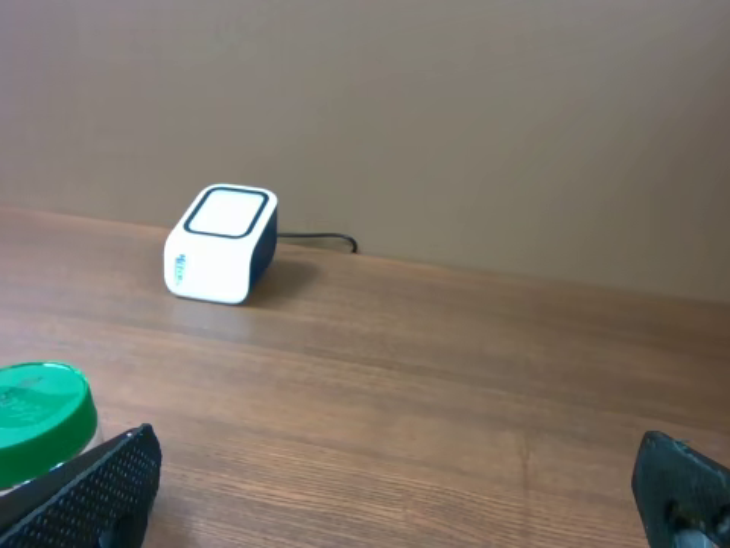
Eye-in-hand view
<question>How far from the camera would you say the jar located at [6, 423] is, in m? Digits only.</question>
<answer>0.234</answer>
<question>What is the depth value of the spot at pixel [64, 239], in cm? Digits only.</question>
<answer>62.4</answer>
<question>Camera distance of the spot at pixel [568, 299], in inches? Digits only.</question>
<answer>22.2</answer>
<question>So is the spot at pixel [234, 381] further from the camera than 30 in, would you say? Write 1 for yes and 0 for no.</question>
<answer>0</answer>
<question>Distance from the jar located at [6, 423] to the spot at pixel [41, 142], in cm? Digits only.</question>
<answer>55.4</answer>
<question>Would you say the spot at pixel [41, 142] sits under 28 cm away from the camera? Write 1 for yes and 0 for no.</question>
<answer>0</answer>
